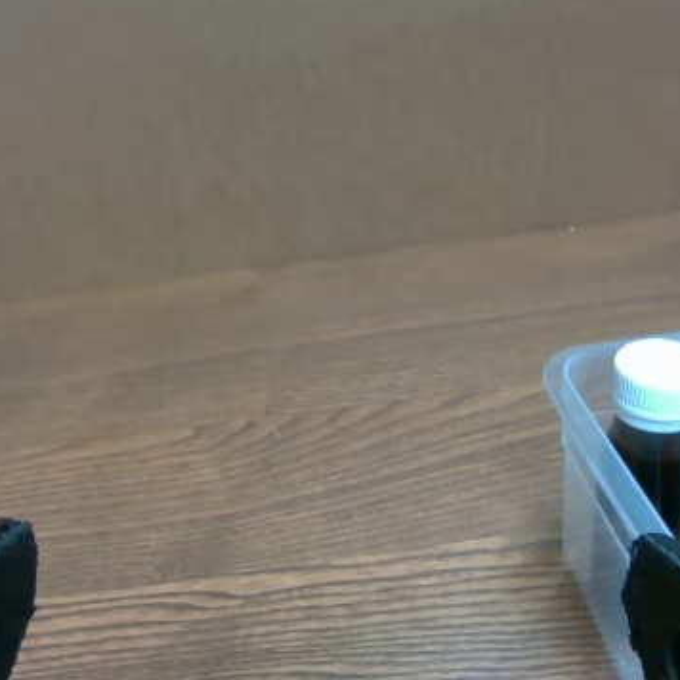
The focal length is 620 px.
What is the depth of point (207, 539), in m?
0.321
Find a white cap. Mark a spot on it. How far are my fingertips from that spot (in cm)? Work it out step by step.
Where the fingertips would meet: pixel (323, 557), depth ≈ 9.5 cm
White cap: pixel (659, 365), depth ≈ 21.1 cm
Ahead = object depth - fingertip depth = 21.1 - 9.5 = 11.6 cm
Right of the fingertips ≈ 11.4 cm
Down from the fingertips ≈ -2.4 cm
Distance = √(ahead² + right² + down²) = √(11.6² + 11.4² + (-2.4)²) = 16.4 cm
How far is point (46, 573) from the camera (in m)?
0.314
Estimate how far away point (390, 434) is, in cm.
37.6
